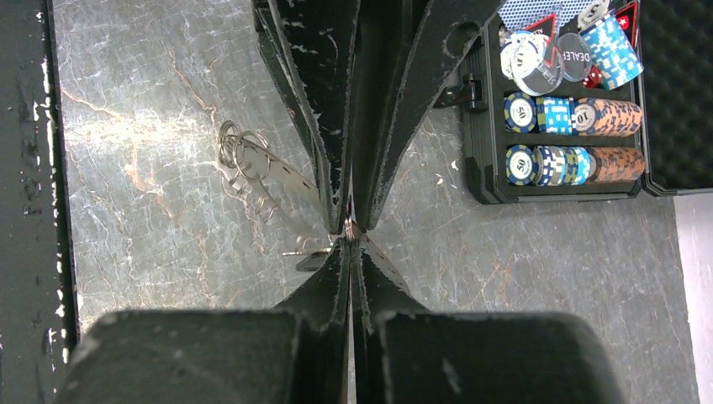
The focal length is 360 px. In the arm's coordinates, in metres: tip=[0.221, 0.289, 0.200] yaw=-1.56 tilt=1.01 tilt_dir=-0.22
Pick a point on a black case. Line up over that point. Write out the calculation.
Black case: at (488, 139)
Where the gripper would land: (283, 238)
Error right in the picture ≈ 0.183 m
Error up in the picture ≈ 0.093 m
Picture right, in the arm's axes = (cos(yaw), sin(yaw)) = (cos(-1.56), sin(-1.56)) = (0.011, -1.000)
Picture up, in the arm's axes = (-sin(yaw), cos(yaw)) = (1.000, 0.011)
Move = error right × picture right + error up × picture up = 0.183 × (0.011, -1.000) + 0.093 × (1.000, 0.011) = (0.095, -0.182) m
Target = tip + move = (0.221, 0.289) + (0.095, -0.182) = (0.316, 0.107) m
Distance to move = √(0.095² + (-0.182)²) = 0.205 m
Lined up before moving (within 0.02 m)? 0.205 ≥ 0.02, so no
